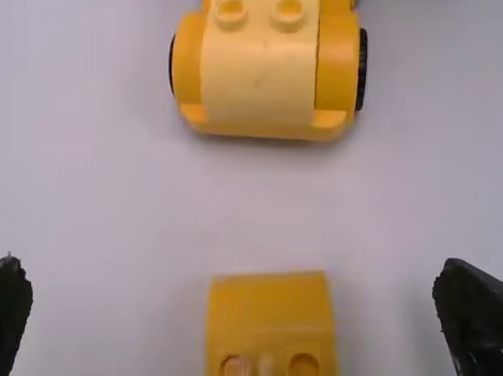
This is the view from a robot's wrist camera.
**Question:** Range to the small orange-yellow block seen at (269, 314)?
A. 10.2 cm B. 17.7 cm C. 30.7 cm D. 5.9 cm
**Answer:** A. 10.2 cm

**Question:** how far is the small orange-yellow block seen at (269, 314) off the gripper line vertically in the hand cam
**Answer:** 1.3 cm down.

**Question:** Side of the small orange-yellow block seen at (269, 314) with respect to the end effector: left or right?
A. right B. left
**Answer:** A. right

